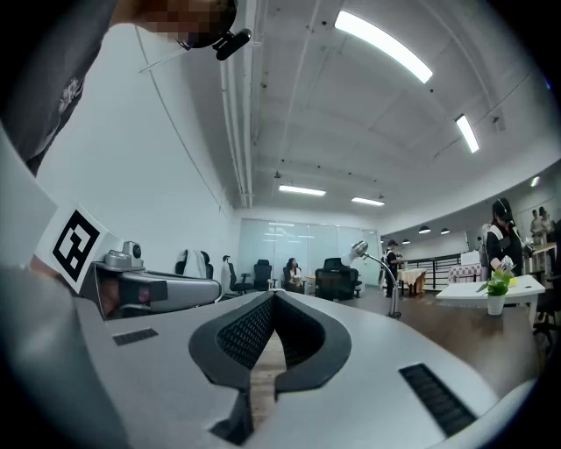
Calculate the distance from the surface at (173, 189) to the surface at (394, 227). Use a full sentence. From the surface at (173, 189) to the surface at (394, 227) it is 5.86 meters.
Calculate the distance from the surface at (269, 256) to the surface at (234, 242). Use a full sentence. From the surface at (269, 256) to the surface at (234, 242) it is 1.10 meters.
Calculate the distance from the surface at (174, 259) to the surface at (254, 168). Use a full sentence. From the surface at (174, 259) to the surface at (254, 168) it is 2.56 meters.
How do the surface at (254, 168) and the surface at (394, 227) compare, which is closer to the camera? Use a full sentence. Of the surface at (254, 168) and the surface at (394, 227), the one in front from the camera's view is the surface at (254, 168).
